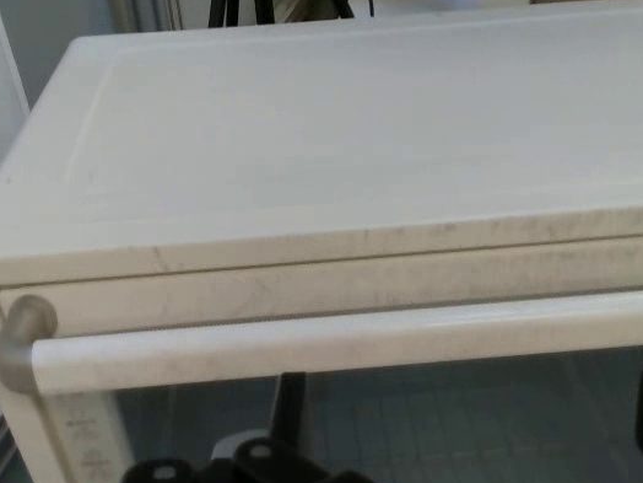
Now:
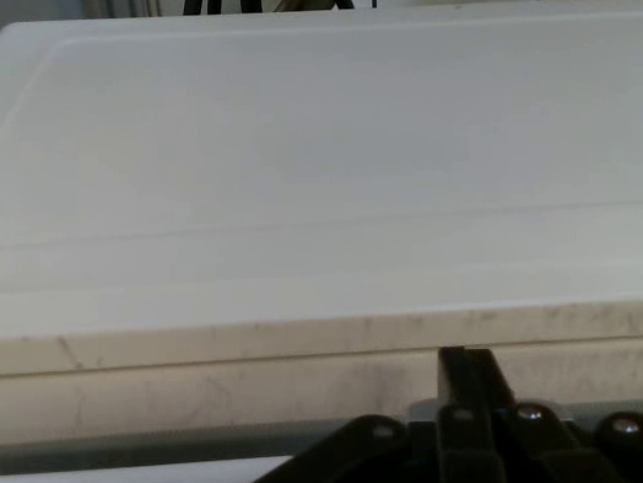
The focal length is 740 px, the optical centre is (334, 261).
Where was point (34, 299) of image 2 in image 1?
[132, 225]
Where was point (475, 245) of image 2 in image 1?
[443, 183]
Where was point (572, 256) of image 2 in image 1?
[512, 188]
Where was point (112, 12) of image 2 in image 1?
[141, 28]
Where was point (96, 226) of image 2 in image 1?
[168, 180]
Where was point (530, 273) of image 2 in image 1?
[481, 200]
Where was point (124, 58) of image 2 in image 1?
[172, 61]
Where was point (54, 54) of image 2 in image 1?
[116, 60]
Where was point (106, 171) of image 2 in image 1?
[170, 143]
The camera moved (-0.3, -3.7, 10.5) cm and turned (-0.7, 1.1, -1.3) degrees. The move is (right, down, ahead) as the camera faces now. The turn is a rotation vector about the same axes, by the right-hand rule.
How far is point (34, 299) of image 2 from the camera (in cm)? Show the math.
Match in image 1: (132, 225)
Lens distortion: small
Without the rotation = (132, 225) rotated by (0.7, -1.1, 1.3) degrees = (117, 211)
Shift in y = 211 - 299 = -88 px
Pixels from centre = 211 - 261 = -50 px
Depth = (focal length * move down - pixels from centre * move ahead) / shift = (740 * (-3.7) - (-50) * 10.5) / (-88) = (-2738 - (-525)) / (-88) = -2213 / (-88) = 25.1 cm
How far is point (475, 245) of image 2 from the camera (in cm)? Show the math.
Match in image 1: (443, 183)
Lens distortion: small
Without the rotation = (443, 183) rotated by (0.7, -1.1, 1.3) degrees = (431, 176)
Shift in y = 176 - 245 = -69 px
Pixels from centre = 176 - 261 = -85 px
Depth = (focal length * move down - pixels from centre * move ahead) / shift = (740 * (-3.7) - (-85) * 10.5) / (-69) = (-2738 - (-892.5)) / (-69) = -1845.5 / (-69) = 26.7 cm
